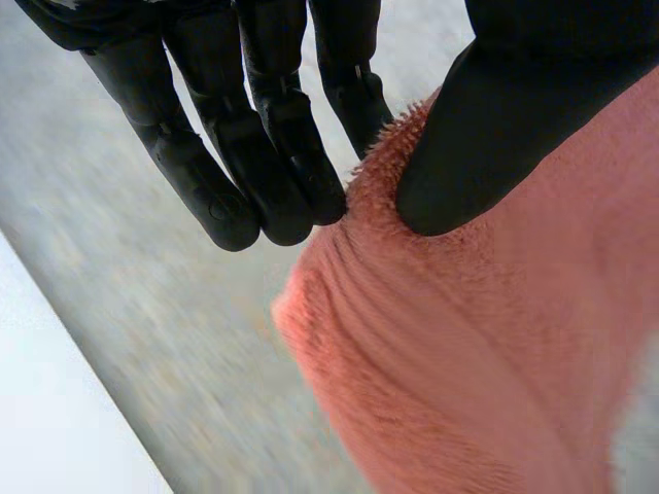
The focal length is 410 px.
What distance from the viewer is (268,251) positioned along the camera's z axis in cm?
60.2
